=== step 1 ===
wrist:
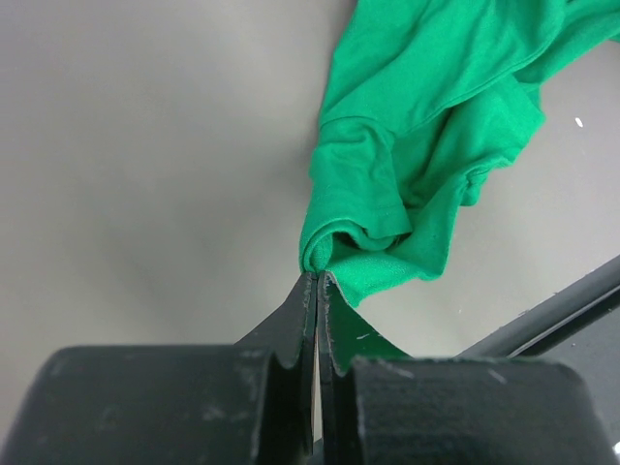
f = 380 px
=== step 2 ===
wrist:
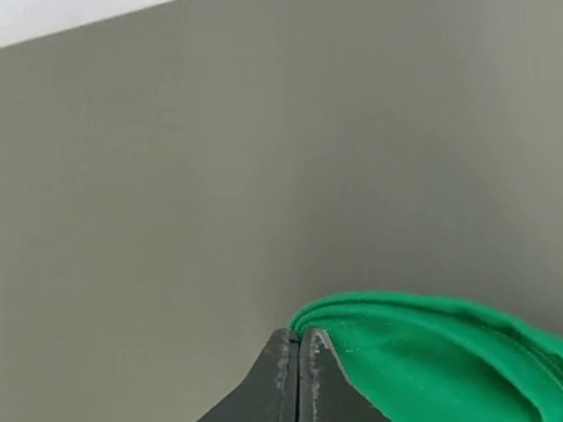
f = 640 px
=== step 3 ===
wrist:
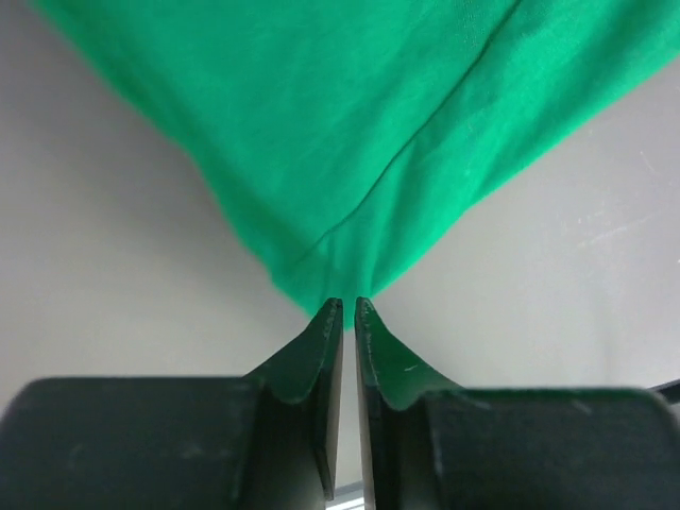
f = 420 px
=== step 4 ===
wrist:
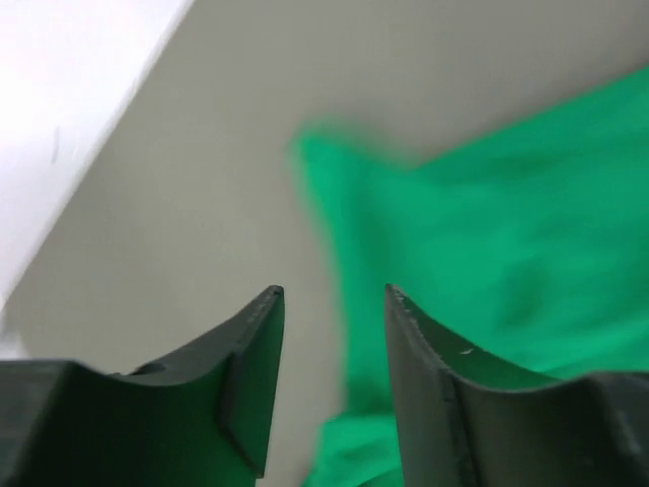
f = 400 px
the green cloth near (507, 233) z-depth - 221 mm.
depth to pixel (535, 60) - 212 mm.
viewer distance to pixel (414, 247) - 246 mm.
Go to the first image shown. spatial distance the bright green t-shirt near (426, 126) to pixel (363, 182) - 66 mm.
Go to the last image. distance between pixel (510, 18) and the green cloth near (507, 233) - 118 mm.
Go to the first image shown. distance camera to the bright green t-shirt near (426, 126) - 264 mm.
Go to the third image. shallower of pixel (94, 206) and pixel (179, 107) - Pixel (179, 107).
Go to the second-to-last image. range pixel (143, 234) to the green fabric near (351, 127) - 99 mm.
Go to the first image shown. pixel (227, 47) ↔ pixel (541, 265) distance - 293 mm.
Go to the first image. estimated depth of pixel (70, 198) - 253 mm.
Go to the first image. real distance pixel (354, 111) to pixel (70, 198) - 200 mm.
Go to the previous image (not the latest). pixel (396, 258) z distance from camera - 174 mm.
